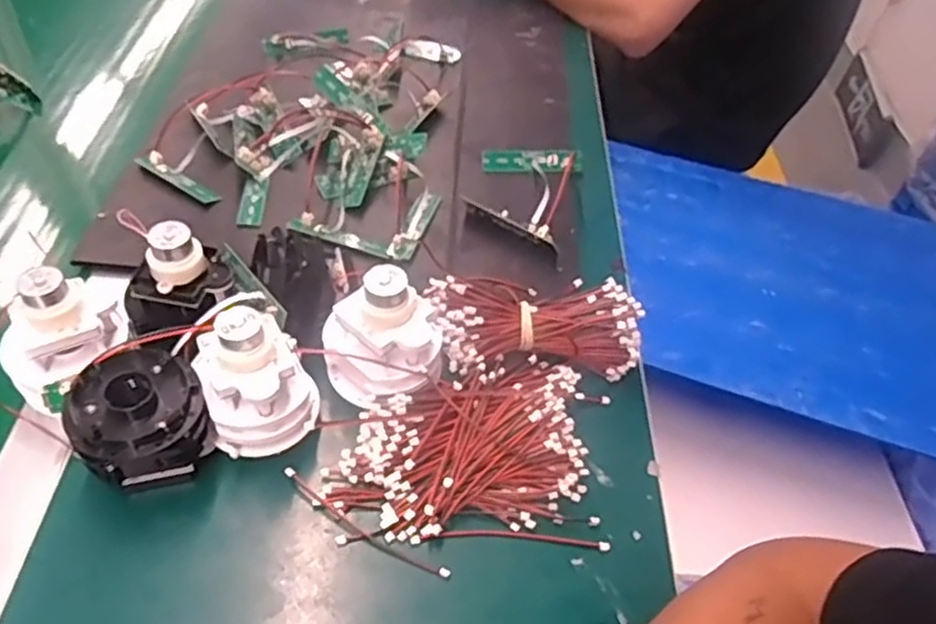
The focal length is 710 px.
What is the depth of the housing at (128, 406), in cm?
39.2
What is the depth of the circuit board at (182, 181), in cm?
55.8
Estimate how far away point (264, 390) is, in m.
0.369
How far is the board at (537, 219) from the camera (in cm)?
55.2
